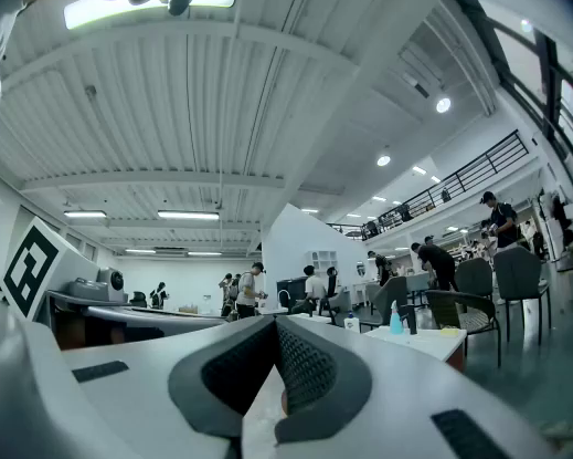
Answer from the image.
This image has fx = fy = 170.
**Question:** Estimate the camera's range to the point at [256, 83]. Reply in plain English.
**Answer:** In camera coordinates, the point at [256, 83] has a depth of 1.3 metres.

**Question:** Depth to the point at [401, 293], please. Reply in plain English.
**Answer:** The camera sees the point at [401, 293] at a depth of 1.3 metres.

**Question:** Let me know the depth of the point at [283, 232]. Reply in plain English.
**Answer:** The point at [283, 232] appears at a camera distance of 4.4 metres.

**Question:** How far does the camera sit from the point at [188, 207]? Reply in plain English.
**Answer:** Along the camera's viewing axis, the point at [188, 207] is 3.2 metres out.

